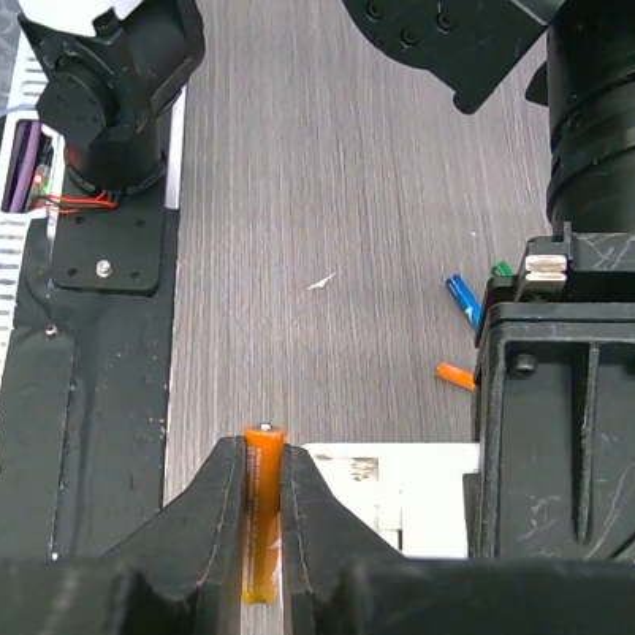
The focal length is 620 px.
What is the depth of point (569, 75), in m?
0.18
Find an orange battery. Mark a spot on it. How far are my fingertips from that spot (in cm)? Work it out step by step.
Where the fingertips would meet: pixel (263, 454), depth: about 14.9 cm
Orange battery: pixel (263, 504), depth: about 12.9 cm
Ahead = object depth - fingertip depth = 12.9 - 14.9 = -2.0 cm
Right of the fingertips: about 0.0 cm
Down from the fingertips: about 0.8 cm
Total distance = sqrt(ahead^2 + right^2 + down^2) = sqrt((-2.0)^2 + 0.0^2 + 0.8^2) = 2.2 cm
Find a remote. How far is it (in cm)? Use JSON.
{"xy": [391, 483], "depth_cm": 16.3}
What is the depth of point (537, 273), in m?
0.14
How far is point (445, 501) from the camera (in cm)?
16.1
